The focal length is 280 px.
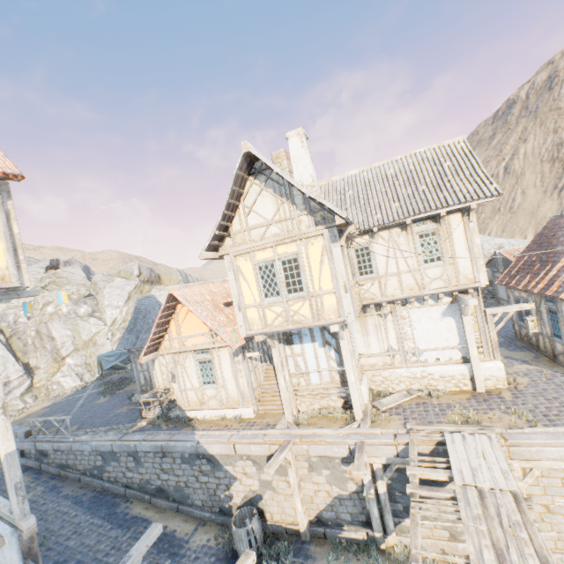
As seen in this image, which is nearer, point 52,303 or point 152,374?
point 152,374

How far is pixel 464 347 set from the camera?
11.2 m

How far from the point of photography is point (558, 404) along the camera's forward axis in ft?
29.8

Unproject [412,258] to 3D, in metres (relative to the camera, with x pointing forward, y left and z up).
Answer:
(11.01, -5.11, 0.91)

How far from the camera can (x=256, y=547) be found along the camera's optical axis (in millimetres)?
9555

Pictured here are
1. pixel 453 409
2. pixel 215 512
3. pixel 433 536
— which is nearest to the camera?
pixel 433 536

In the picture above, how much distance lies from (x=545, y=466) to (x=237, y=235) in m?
11.0

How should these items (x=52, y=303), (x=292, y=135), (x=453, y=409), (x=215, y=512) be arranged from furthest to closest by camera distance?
(x=52, y=303), (x=292, y=135), (x=215, y=512), (x=453, y=409)

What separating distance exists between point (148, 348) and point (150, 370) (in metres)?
5.51

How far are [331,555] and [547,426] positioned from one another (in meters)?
7.62

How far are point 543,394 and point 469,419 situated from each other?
10.7ft

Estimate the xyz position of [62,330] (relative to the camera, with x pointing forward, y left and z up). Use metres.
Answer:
(35.06, 27.34, -6.08)

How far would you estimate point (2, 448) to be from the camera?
23.4 feet

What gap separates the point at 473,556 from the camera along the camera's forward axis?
495cm

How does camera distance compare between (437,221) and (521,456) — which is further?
(437,221)

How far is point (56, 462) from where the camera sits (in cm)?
1427

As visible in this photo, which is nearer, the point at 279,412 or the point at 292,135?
the point at 279,412

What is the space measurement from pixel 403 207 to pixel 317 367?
7.22m

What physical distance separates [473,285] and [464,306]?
0.88 meters

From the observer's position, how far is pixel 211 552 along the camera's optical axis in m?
9.93

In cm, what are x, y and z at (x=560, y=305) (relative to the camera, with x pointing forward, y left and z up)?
(1064, -1052, -88)

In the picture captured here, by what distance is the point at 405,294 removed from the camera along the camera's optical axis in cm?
1115

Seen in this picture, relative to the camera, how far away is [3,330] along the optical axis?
113 ft
